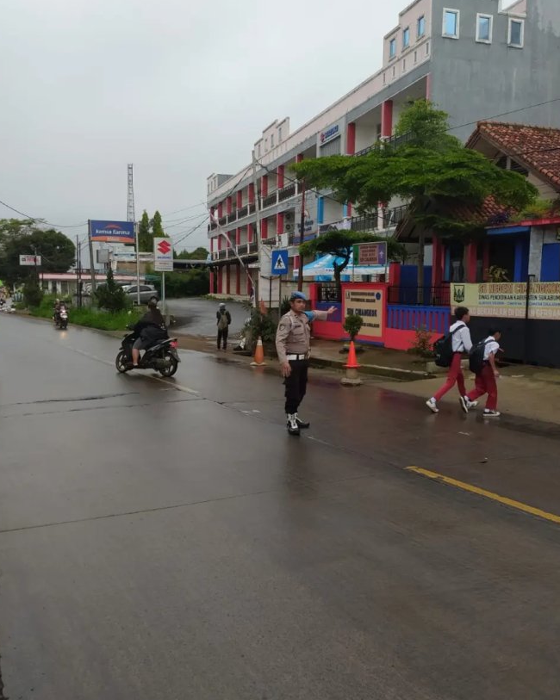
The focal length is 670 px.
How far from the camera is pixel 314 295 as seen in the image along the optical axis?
952 inches

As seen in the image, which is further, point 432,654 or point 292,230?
point 292,230

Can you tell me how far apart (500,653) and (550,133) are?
69.2ft

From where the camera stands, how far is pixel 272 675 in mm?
3126

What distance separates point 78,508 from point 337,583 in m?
2.49

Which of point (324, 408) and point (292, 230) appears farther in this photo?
point (292, 230)

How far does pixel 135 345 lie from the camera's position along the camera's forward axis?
47.3 ft

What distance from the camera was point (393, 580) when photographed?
13.7 feet

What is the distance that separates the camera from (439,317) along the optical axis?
17.3 m

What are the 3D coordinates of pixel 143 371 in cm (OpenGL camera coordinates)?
(-313, -49, -1532)

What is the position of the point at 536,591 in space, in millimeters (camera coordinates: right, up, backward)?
(1544, -1453, -4028)

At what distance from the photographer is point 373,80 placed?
32432 mm

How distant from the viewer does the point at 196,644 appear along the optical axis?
11.2ft

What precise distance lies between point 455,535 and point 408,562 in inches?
25.9

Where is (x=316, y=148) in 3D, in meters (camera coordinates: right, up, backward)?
(2.18, 12.04, -39.83)

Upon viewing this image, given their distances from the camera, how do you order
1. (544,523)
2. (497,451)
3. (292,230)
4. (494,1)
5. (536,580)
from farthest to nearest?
(292,230) > (494,1) > (497,451) > (544,523) > (536,580)

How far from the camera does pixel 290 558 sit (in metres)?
4.51

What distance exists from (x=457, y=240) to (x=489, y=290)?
17.7ft

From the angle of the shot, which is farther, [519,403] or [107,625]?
[519,403]

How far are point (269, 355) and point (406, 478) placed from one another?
13293mm

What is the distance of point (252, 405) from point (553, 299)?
7.11m

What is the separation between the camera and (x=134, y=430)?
28.3ft

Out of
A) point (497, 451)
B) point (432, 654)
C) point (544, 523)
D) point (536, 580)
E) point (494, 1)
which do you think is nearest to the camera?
point (432, 654)
